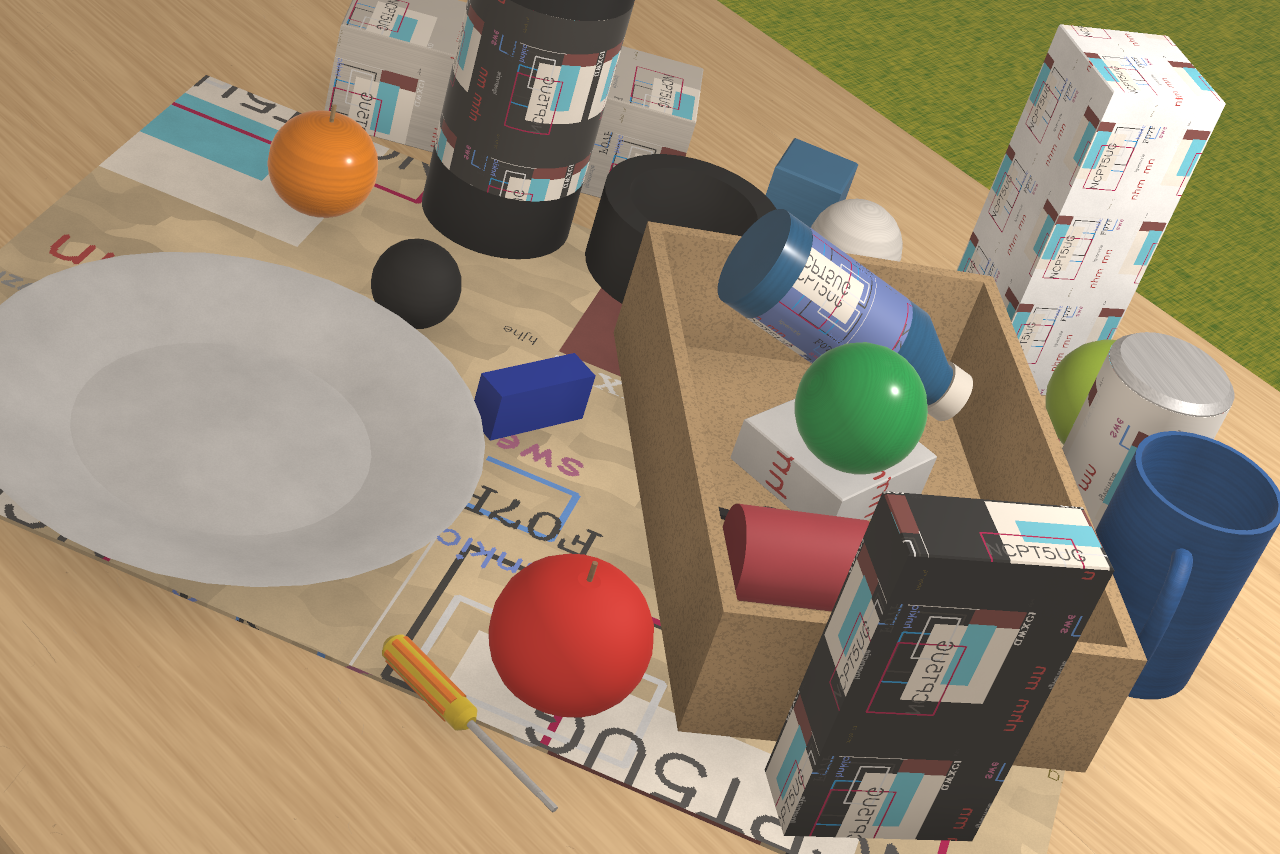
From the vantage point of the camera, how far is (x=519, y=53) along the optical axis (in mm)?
1149

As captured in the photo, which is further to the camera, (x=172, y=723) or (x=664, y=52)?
(x=664, y=52)

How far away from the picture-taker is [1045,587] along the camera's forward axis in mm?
860

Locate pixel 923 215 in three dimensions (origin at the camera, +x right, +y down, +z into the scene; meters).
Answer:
(0.183, -0.137, 1.394)

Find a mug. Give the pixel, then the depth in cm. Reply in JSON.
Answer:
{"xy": [1182, 552], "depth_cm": 100.5}

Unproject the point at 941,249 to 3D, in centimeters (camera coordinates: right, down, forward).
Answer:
(19.1, -11.2, 136.6)

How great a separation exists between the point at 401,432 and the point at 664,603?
16.0cm

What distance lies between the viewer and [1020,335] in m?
1.221

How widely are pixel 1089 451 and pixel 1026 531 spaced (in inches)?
9.57

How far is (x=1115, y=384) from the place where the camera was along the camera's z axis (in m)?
1.073

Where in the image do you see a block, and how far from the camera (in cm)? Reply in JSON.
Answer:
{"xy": [533, 395], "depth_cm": 109.1}

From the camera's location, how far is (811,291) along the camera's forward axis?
109.4 centimetres

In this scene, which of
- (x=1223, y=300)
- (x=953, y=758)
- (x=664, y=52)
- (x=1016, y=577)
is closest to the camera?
(x=1016, y=577)

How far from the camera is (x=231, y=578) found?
3.080 feet

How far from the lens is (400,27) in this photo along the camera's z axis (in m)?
1.269

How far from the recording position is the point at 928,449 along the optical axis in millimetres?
1133

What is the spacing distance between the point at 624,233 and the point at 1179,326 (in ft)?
1.280

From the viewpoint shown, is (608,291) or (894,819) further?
(608,291)

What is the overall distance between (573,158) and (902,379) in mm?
251
